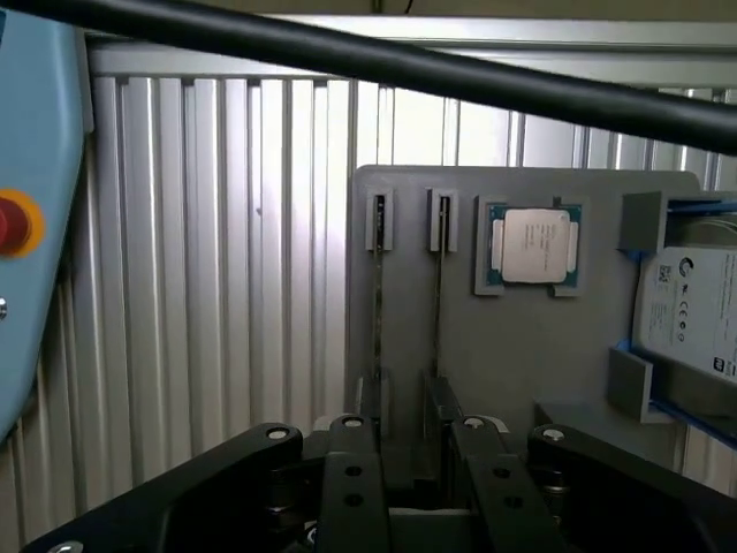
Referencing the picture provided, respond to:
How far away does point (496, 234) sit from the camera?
0.258 m

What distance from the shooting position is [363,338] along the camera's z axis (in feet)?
0.927

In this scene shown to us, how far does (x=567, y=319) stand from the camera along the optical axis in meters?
0.277

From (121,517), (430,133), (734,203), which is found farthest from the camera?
(430,133)

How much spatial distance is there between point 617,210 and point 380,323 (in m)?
0.157

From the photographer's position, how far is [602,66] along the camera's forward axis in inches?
10.54

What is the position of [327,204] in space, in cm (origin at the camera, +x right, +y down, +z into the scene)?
(-2.5, -4.8, 27.9)

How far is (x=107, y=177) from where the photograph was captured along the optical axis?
0.280 metres

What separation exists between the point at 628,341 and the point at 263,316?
0.746ft

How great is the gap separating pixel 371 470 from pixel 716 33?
1.061 ft

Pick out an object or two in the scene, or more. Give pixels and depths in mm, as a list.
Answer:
- ram (377, 293): 273 mm
- grey holder (507, 375): 281 mm
- processor chip (537, 247): 258 mm
- hard drive (691, 305): 223 mm

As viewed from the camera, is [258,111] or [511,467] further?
[258,111]

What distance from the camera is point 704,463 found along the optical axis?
11.68 inches

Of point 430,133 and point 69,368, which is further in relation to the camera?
point 69,368

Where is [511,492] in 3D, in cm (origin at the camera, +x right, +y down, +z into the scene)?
(2.5, 3.6, 7.8)

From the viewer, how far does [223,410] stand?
0.296 metres

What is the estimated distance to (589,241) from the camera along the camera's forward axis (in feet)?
0.885
